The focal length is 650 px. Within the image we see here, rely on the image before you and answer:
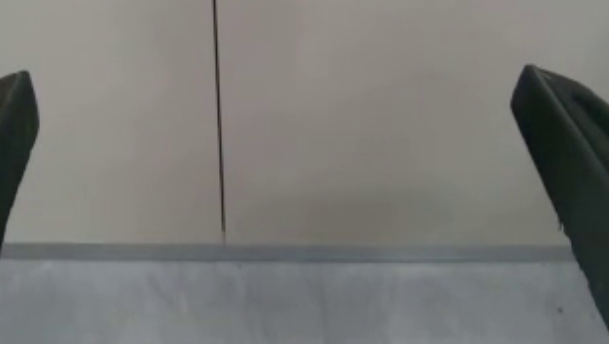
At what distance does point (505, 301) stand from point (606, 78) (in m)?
0.370

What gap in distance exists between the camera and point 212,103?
59.4 centimetres

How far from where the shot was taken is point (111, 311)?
809mm

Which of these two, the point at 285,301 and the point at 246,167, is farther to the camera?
the point at 285,301

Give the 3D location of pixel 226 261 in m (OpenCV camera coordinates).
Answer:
(-0.108, 0.120, 0.874)

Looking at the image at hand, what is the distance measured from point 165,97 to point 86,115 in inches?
3.24

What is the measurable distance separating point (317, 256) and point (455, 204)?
22.6 centimetres

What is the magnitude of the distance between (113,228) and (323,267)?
0.972 ft

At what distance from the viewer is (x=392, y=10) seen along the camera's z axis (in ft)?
1.744

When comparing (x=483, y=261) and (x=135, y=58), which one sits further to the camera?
(x=483, y=261)

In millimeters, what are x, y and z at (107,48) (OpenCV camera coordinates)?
(-172, -108, 539)

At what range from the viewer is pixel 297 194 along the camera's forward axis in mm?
697

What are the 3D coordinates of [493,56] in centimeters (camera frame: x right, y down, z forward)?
(16.3, -10.2, 57.6)

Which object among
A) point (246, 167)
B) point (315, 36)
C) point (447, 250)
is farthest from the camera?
point (447, 250)

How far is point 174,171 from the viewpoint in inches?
25.96

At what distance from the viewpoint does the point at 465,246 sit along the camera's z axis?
79.6 centimetres

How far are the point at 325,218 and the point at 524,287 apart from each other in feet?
1.065

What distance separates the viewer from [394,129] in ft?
2.082

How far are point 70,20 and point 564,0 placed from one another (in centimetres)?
40.8

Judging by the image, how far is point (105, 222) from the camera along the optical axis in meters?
0.718

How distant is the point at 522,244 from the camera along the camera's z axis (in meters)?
0.794

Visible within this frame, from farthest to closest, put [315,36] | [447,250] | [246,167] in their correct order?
[447,250] > [246,167] > [315,36]
